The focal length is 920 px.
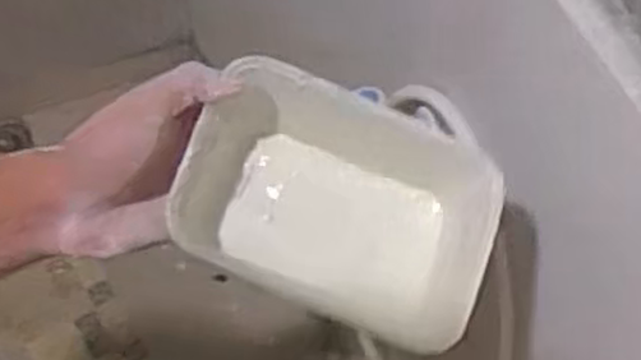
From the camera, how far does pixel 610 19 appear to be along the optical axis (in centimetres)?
50.5

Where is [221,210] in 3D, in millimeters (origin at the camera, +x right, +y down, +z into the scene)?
(-60, 18, 567)

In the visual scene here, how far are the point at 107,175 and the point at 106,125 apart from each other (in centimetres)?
2.7

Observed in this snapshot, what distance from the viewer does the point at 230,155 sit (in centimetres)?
56.1

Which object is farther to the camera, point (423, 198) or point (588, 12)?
point (423, 198)

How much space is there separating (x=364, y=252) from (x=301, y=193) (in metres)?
0.054

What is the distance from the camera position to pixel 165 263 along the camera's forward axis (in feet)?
5.313

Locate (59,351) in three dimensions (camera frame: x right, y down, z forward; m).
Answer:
(-0.436, 0.288, 1.582)

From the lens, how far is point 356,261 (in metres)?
0.564

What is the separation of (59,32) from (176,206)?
114.1cm

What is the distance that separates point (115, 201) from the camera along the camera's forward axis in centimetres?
53.0

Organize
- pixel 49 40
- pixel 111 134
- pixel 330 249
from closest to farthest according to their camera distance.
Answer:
pixel 111 134, pixel 330 249, pixel 49 40

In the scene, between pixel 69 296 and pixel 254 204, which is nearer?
pixel 254 204

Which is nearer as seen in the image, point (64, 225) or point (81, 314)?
point (64, 225)

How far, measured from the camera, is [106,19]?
1.584 metres

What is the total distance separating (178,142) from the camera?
54.7cm

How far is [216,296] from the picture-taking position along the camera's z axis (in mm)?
1589

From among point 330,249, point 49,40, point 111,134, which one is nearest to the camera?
point 111,134

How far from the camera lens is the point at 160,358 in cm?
156.4

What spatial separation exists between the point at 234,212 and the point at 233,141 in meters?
0.044

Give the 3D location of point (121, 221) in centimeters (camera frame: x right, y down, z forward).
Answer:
(-11.1, 2.3, 52.7)

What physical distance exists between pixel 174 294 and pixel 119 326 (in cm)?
10.5

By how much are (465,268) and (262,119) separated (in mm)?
156
